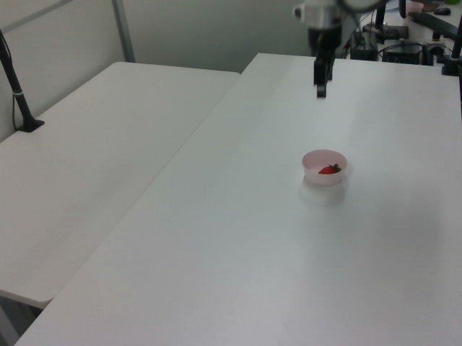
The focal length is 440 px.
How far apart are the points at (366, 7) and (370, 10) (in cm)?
1.4
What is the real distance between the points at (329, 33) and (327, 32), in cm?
0.5
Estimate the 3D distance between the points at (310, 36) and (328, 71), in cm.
8.9
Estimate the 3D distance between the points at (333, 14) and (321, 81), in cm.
14.8
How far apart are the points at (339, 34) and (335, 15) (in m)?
0.06
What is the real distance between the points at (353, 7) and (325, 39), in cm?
14.9
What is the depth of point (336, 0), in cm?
91.6
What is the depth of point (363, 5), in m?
0.81
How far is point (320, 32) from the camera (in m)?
0.97
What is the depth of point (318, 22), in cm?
94.7
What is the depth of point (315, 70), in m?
0.99
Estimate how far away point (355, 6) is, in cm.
82.0
